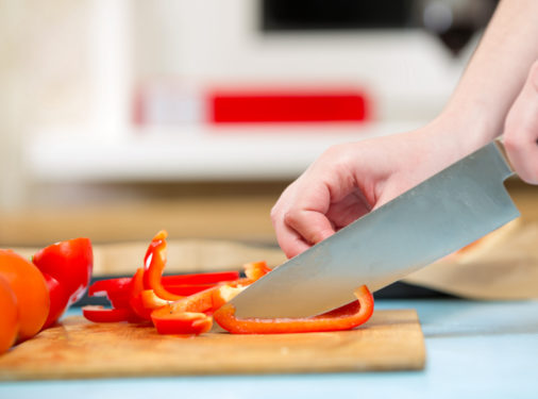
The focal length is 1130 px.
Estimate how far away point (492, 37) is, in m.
0.80
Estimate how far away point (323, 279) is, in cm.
70.2
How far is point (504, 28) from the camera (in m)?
0.79
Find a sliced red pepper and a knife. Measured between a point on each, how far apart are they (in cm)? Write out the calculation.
Sliced red pepper: at (301, 323), depth ≈ 68.2 cm
Knife: at (389, 239), depth ≈ 70.8 cm
Difference across the image ≈ 7.5 cm
Depth difference = 70.8 - 68.2 = 2.6 cm
Distance = √(difference across the image² + depth difference²) = √(7.5² + 2.6²) = 7.9 cm
